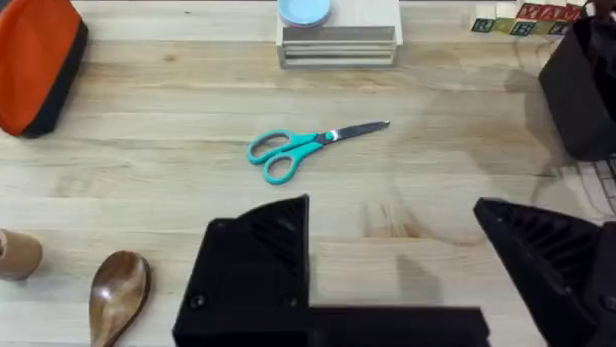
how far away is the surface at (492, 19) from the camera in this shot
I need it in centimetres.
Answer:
Close to 57.4 centimetres.
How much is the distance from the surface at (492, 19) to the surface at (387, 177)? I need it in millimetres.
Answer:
approx 308 millimetres
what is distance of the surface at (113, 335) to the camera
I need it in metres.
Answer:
That's 0.435 metres.
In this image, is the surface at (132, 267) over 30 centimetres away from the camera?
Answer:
Yes.
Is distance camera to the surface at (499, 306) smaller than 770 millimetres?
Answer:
Yes.
